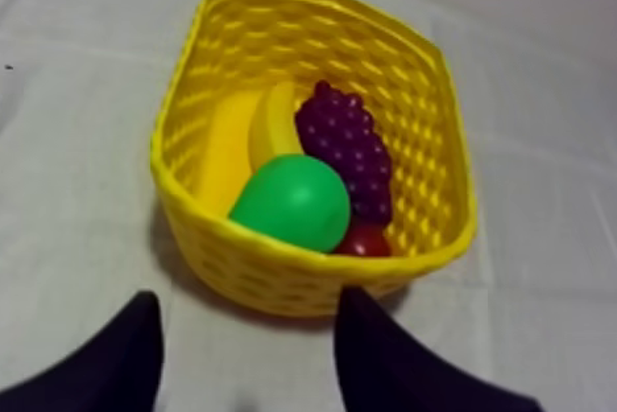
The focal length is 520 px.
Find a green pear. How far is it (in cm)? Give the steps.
Location: (292, 202)
Endpoints: (249, 181), (349, 218)
Span in the image = √((349 − 249)² + (218 − 181)²) = 107 px
Physical span ≈ 6.1 cm
Distance = focal length × physical span ÷ span in the image = 520 × 6.1 ÷ 107 = 29.6 cm
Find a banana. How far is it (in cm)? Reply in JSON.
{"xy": [278, 123], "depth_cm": 36.8}
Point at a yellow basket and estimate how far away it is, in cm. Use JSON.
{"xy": [248, 258], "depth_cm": 23.9}
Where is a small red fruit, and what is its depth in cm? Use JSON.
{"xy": [367, 243], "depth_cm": 31.9}
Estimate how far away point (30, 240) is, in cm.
30.9
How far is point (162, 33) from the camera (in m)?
0.447
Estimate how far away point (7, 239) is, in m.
0.305
